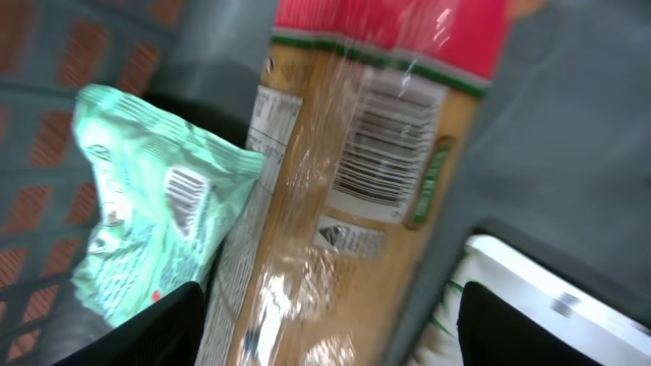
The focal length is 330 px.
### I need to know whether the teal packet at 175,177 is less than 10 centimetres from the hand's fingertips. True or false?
True.

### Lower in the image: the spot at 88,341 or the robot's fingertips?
The spot at 88,341.

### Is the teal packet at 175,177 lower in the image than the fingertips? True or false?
False.

